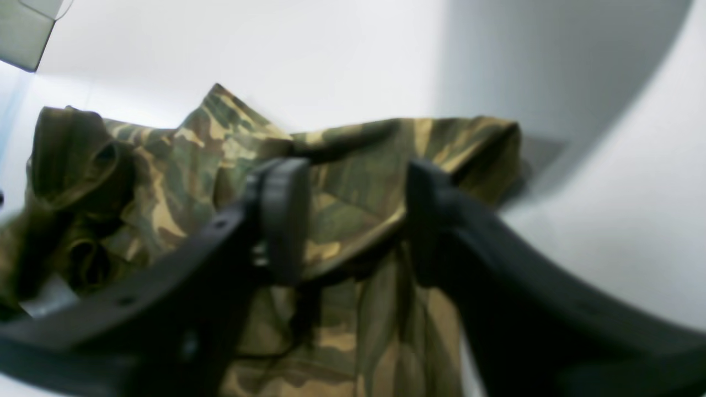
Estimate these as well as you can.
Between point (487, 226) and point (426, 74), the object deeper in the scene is point (426, 74).
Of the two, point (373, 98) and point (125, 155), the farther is point (125, 155).
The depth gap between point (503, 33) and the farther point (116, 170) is 102 millimeters.
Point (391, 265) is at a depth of 172 millimeters.
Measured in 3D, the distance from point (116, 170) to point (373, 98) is 252 millimeters.
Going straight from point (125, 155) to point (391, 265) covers 278 millimeters.
